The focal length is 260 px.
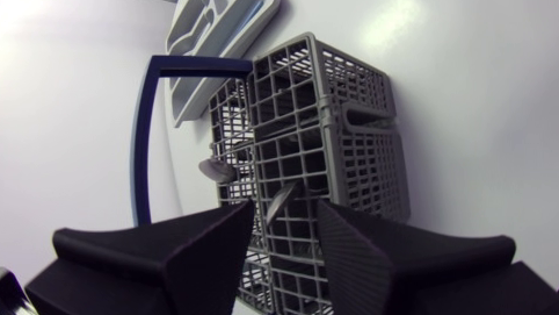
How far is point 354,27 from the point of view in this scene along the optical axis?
10.48 inches

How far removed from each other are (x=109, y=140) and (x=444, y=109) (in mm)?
790

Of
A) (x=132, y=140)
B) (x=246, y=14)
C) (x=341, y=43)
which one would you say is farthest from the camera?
(x=246, y=14)

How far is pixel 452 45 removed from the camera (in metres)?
0.18

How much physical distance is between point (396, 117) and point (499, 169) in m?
0.11

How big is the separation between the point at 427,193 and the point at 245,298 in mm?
203

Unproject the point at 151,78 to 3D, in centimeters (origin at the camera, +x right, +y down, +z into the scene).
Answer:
(-8.3, -4.9, 14.9)

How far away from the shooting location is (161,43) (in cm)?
92.9

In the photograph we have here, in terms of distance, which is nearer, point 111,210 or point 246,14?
point 246,14

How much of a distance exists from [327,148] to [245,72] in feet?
0.33

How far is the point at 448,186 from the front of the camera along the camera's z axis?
0.657 feet

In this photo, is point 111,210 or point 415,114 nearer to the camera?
point 415,114

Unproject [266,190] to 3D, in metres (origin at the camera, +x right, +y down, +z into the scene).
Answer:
(-0.010, 0.024, 0.197)

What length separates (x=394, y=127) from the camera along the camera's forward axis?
0.24 m

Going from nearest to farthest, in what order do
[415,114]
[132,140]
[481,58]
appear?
[132,140] → [481,58] → [415,114]

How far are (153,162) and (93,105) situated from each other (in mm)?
276

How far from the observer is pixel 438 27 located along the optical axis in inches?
7.58

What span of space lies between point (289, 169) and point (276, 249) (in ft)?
0.21

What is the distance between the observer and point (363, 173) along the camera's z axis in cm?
18.4

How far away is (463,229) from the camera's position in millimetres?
188

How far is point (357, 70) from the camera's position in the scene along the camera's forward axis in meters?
0.20

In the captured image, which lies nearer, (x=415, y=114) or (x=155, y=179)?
(x=415, y=114)

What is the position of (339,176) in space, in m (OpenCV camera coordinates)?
(0.036, 0.011, 0.154)
